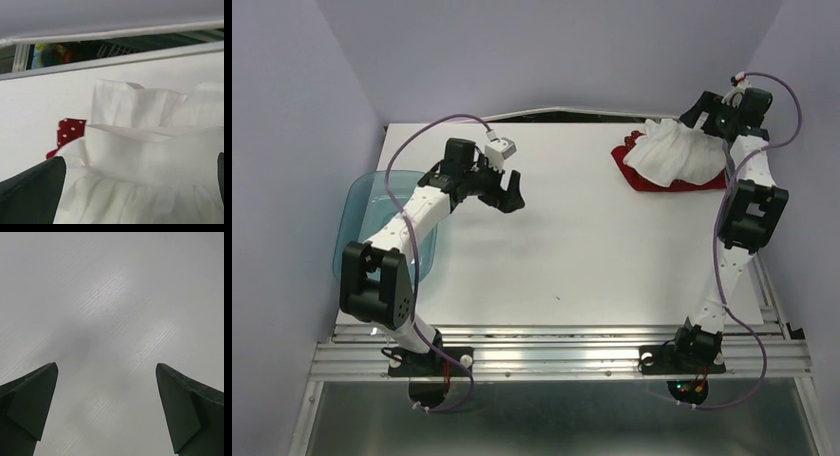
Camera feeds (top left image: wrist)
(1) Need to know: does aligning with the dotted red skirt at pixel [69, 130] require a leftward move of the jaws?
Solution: Yes
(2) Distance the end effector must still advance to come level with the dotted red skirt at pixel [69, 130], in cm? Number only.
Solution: 9.9
